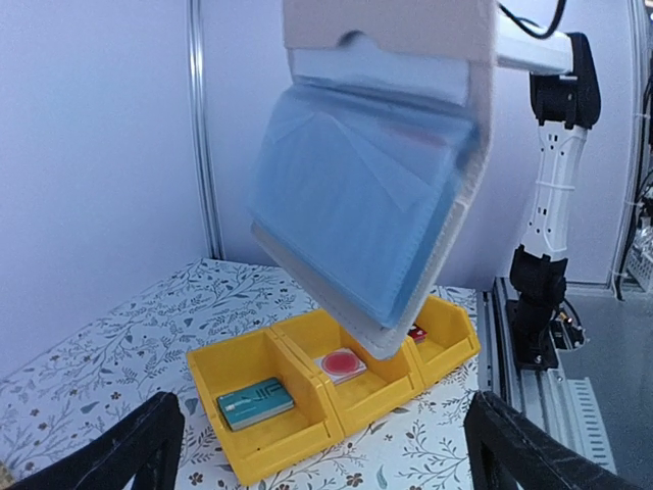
closest to lens, the teal credit card at 255,402 or the red circle at 341,363 = The teal credit card
d_depth(point 589,247, point 572,65) = 10.9 inches
dist point 26,191 to the red circle at 341,363 = 23.6 inches
est. distance the teal credit card at 255,402 to point 153,295 = 17.2 inches
